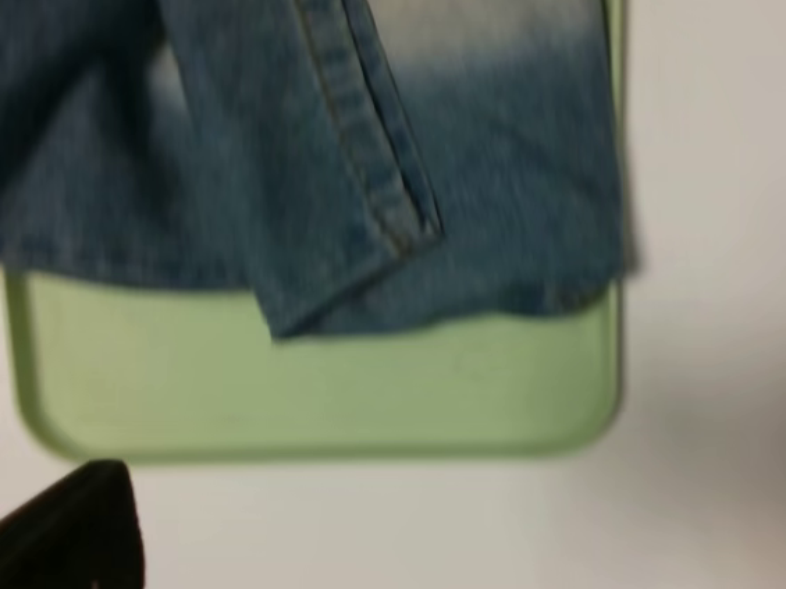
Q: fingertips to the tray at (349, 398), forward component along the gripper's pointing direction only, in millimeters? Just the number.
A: 219
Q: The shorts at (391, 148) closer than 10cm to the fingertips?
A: Nope
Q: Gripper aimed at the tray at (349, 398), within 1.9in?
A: Nope
